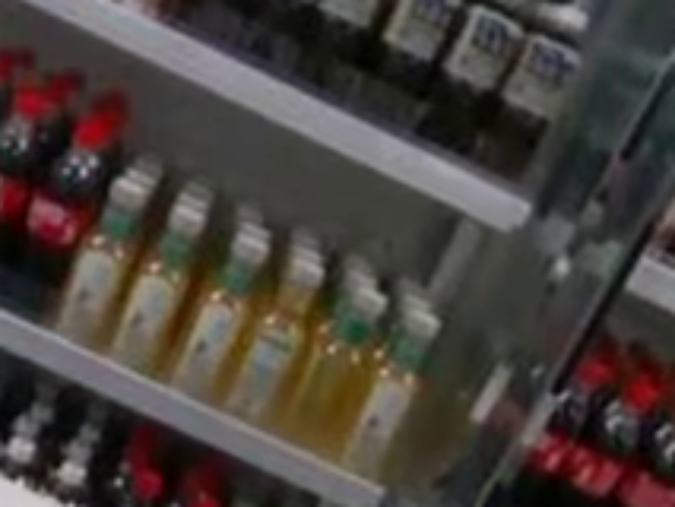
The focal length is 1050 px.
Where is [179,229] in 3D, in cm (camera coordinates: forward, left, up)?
(116.0, 17.8, 2.6)

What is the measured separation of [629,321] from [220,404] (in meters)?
0.637

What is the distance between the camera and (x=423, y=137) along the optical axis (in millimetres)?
1219

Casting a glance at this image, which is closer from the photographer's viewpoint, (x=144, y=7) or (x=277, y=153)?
(x=144, y=7)

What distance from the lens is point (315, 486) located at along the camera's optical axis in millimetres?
1188

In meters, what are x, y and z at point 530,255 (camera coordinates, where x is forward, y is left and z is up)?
(1.144, -0.195, -0.005)

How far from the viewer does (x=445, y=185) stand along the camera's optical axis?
1.165 metres

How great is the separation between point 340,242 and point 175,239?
15.81 inches

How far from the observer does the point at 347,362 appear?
1203mm

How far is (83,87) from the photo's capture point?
138.2 cm

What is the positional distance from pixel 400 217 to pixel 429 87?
12.89 inches

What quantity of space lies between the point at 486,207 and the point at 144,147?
504mm

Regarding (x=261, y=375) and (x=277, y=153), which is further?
(x=277, y=153)

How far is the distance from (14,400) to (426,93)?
63.6 centimetres

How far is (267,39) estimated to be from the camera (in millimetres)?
1183

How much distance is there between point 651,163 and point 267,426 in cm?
48.4

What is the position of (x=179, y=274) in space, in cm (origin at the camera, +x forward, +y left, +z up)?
(116.7, 17.9, -2.3)

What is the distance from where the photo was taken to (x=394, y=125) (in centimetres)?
120.2

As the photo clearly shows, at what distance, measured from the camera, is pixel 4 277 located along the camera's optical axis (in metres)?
1.155

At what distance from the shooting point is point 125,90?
1.417 meters
